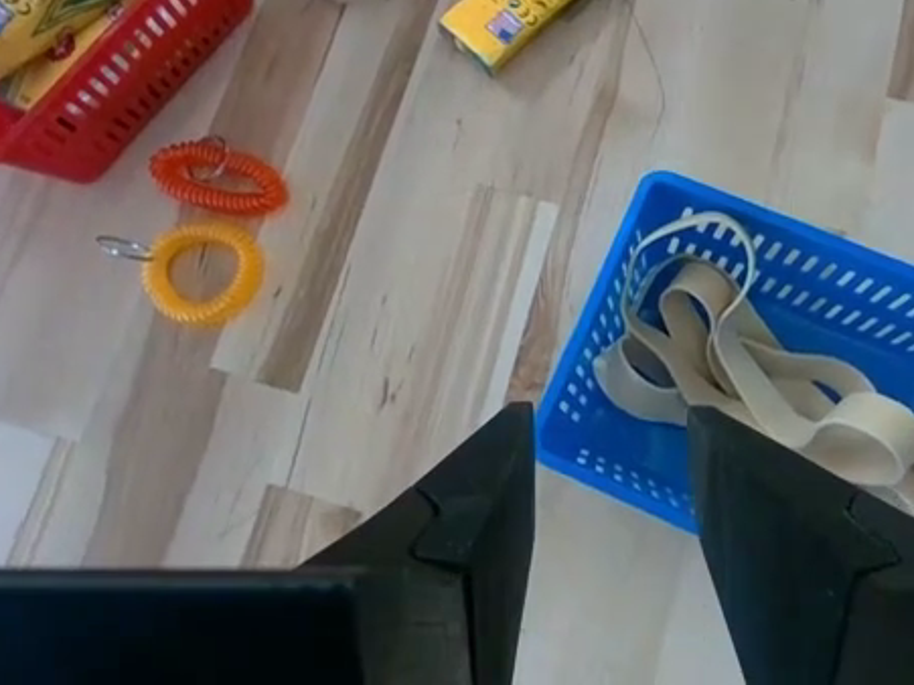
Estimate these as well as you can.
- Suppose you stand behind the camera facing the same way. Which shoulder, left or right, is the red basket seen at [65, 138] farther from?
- Right
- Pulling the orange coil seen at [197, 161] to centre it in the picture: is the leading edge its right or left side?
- Right
